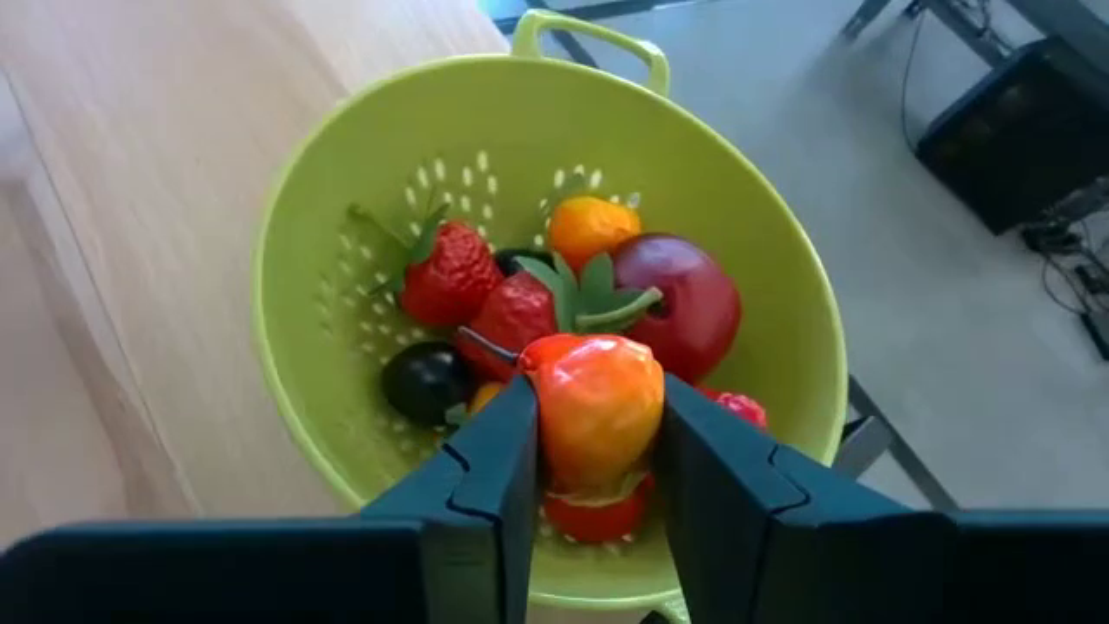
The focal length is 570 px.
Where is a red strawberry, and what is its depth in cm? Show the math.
Pixel: (453, 278)
Endpoints: (417, 321), (481, 239)
Apparent span = sqrt((481 - 417)^2 + (321 - 239)^2) = 104 px
Actual span: about 3.1 cm
Distance from the camera = focal length * actual span / apparent span = 570 * 3.1 / 104 = 17.0 cm
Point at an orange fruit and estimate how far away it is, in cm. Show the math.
Pixel: (595, 224)
Endpoints: (552, 247), (621, 204)
Apparent span = sqrt((621 - 552)^2 + (247 - 204)^2) = 81 px
Actual span: about 2.7 cm
Distance from the camera = focal length * actual span / apparent span = 570 * 2.7 / 81 = 19.0 cm
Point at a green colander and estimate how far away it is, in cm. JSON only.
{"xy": [475, 132], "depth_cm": 17.7}
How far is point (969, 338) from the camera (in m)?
1.906
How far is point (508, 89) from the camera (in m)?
0.175
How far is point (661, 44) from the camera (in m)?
2.167
